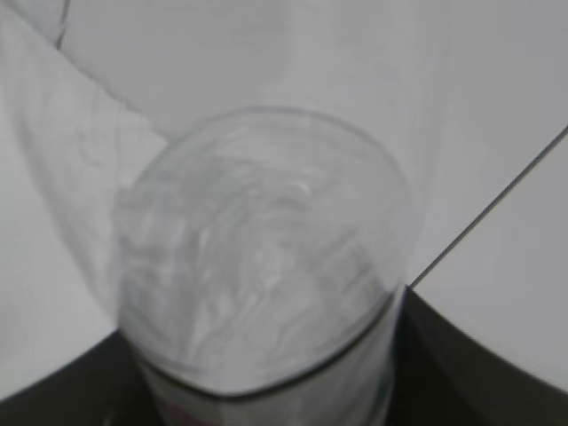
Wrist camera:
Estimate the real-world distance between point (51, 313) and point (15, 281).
It's about 2.8 cm.
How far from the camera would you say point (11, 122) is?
32.7 cm.
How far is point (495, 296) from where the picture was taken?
The camera is 32.6 cm from point (495, 296).
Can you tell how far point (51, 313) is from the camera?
It's 24.1 cm away.
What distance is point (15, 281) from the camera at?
Close to 24.6 cm.
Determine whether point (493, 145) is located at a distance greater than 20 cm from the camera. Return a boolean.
True
